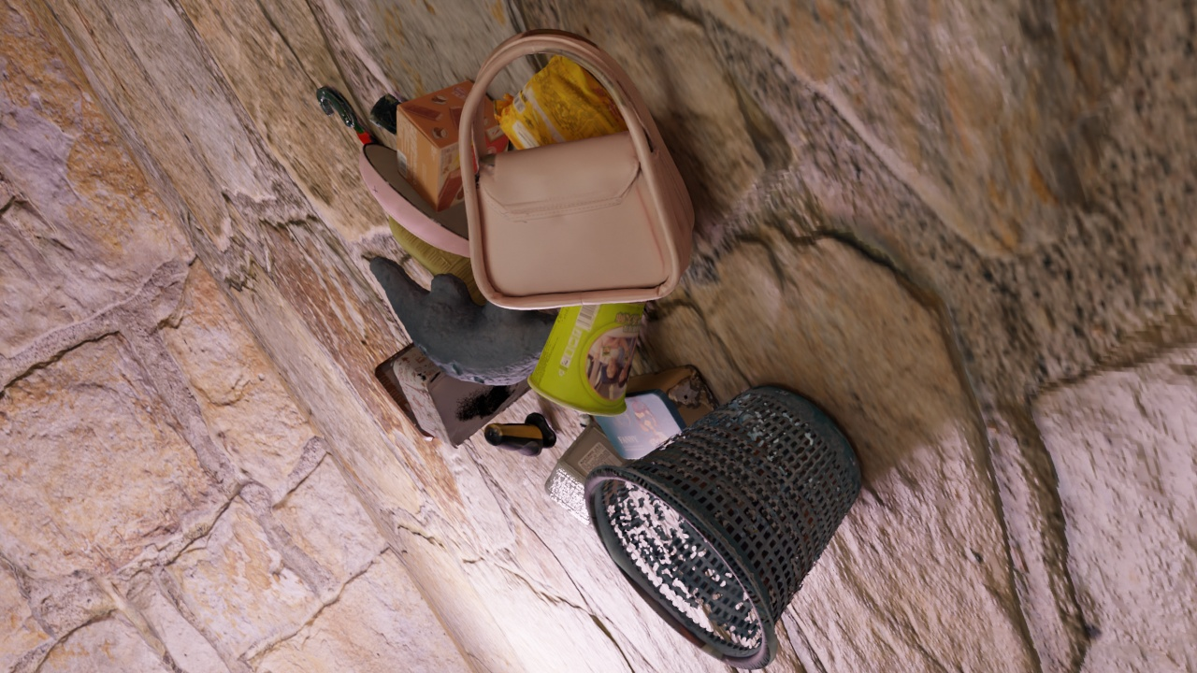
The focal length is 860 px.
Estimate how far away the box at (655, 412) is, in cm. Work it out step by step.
Opposite edges: (607, 438), (701, 374)
Actual size ≈ 13.0 cm
Apparent size = √((701 - 607)² + (438 - 374)²) = 114 px
Distance = focal length · actual size / apparent size = 860 · 13.0 / 114 = 98.1 cm
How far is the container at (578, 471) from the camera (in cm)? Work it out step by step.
Opposite edges: (605, 435), (563, 508)
Actual size ≈ 11.3 cm
Apparent size = √((605 - 563)² + (508 - 435)²) = 84 px
Distance = focal length · actual size / apparent size = 860 · 11.3 / 84 = 115.7 cm
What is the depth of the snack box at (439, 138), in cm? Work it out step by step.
Opposite edges: (402, 101), (447, 208)
Actual size ≈ 12.5 cm
Apparent size = √((447 - 402)² + (208 - 101)²) = 116 px
Distance = focal length · actual size / apparent size = 860 · 12.5 / 116 = 92.7 cm
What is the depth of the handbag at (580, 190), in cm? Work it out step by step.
Opposite edges: (559, 29), (559, 307)
Actual size ≈ 23.8 cm
Apparent size = 307 - 29 = 278 px
Distance = focal length · actual size / apparent size = 860 · 23.8 / 278 = 73.6 cm
